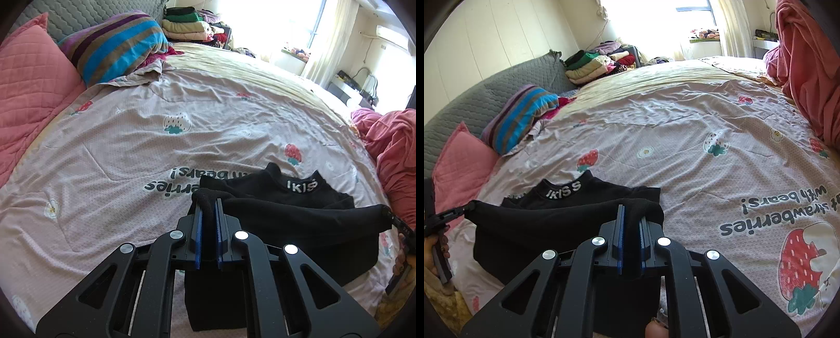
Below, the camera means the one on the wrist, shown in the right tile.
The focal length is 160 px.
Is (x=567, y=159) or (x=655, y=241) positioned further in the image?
(x=567, y=159)

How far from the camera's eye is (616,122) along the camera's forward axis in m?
0.47

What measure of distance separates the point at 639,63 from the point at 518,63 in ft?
5.53

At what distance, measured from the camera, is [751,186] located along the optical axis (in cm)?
18.6

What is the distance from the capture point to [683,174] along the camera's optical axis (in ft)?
0.83

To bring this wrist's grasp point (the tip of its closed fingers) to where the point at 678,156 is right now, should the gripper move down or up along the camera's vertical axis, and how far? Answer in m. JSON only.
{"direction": "up", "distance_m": 0.064}

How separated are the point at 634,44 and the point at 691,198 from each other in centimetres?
273.7

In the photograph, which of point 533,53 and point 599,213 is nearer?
point 599,213

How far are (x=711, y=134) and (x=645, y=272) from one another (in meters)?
0.31

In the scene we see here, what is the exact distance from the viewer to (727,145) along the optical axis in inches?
10.22

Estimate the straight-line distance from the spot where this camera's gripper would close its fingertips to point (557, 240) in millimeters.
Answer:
100

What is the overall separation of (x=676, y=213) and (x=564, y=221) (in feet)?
0.48

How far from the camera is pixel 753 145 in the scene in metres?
0.24

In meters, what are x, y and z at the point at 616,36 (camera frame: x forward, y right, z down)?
(1.900, -0.230, -2.182)

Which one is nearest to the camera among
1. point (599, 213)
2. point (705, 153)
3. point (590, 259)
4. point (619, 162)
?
point (590, 259)

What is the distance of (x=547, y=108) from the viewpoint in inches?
34.62

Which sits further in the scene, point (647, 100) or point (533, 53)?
point (533, 53)

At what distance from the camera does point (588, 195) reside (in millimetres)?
277

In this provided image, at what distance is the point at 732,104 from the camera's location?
327 millimetres

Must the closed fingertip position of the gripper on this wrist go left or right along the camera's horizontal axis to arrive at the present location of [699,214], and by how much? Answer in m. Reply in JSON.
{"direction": "right", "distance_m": 0.091}

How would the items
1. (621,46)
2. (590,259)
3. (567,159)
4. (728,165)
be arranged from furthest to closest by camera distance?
(621,46) → (567,159) → (728,165) → (590,259)

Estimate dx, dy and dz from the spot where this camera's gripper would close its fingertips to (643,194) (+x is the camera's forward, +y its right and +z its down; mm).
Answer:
(107, 18, -1)

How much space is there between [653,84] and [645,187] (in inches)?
25.89

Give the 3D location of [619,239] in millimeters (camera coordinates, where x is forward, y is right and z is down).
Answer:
(80, -6, 36)

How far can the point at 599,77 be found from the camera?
1.56 m

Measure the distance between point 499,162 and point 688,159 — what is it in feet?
2.71

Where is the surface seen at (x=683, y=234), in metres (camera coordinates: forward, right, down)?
(0.183, 0.067, 0.080)
